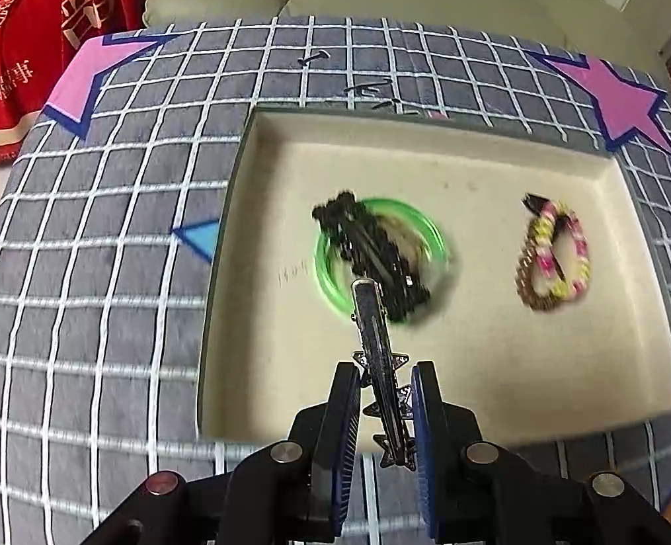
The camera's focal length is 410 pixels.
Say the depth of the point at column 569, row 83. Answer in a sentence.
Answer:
It's about 36.3 centimetres away.
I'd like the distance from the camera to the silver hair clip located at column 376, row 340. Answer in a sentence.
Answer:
It's roughly 13.2 centimetres from the lens.
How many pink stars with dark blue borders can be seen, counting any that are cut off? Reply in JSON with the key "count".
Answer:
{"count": 2}
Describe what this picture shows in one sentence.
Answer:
A black gripper holds a shiny hair clip over a shallow white tray containing a black hair clip, a green ring and some beaded bands, on a grey checked cloth.
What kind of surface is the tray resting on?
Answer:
A grey and white checked cloth
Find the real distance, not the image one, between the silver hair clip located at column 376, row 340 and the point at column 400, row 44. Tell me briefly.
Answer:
~34.2 centimetres
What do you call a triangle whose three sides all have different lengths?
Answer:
A scalene triangle
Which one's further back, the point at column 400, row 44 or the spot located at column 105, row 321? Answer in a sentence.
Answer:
It's the point at column 400, row 44.
